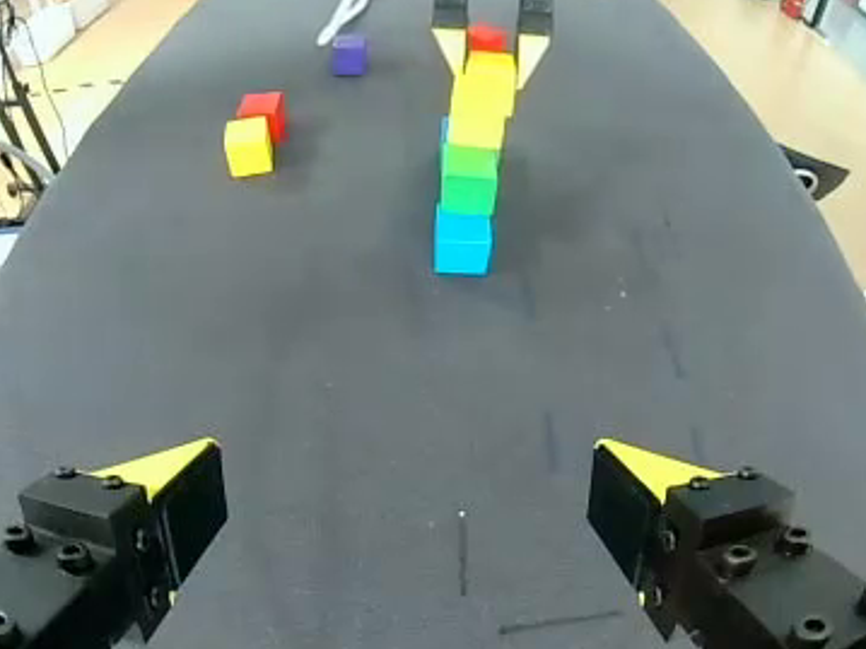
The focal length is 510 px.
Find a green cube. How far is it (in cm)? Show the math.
Position in the image: (471, 179)
Edges: (466, 214), (471, 149)
Size in pixels = √((471 - 466)² + (214 - 149)²) = 65 px
Real size ≈ 3.6 cm
Distance = focal length × real size / size in pixels = 510 × 3.6 / 65 = 28.2 cm
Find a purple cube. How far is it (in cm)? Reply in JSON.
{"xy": [348, 51], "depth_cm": 42.8}
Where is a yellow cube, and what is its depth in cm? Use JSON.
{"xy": [247, 136], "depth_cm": 33.6}
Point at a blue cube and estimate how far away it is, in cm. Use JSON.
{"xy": [461, 252], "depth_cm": 28.9}
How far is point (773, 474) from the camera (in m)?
0.217
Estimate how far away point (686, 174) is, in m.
0.374
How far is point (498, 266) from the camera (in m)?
0.306
